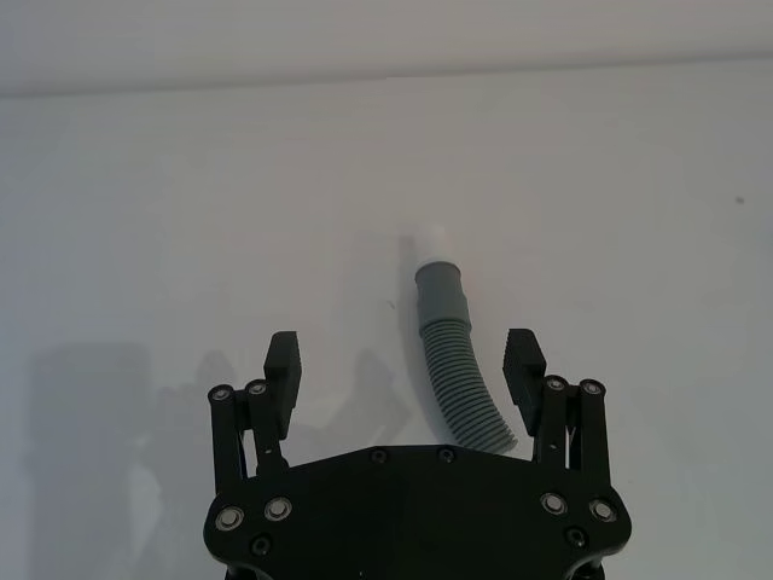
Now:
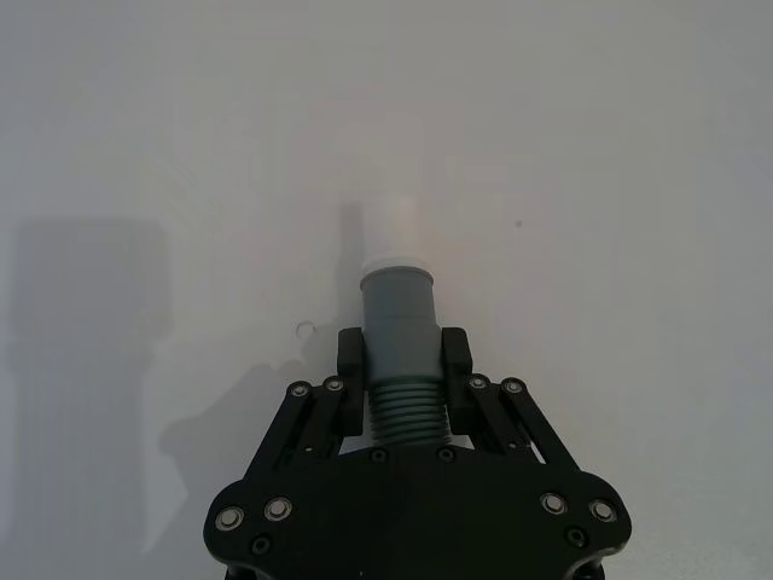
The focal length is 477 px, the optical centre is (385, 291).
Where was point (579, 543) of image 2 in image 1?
on the gripper
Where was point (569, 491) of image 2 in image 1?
on the gripper
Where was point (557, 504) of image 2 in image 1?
on the gripper
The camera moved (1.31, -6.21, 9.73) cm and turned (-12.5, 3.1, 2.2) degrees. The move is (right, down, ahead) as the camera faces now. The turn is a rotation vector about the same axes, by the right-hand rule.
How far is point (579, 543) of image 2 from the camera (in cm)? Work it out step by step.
Match in image 1: it moves with the camera, so can't triangulate
Depth by eye ≈ 9.9 cm
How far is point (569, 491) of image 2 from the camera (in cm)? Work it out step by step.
Match in image 1: it moves with the camera, so can't triangulate
Depth by eye ≈ 10.9 cm
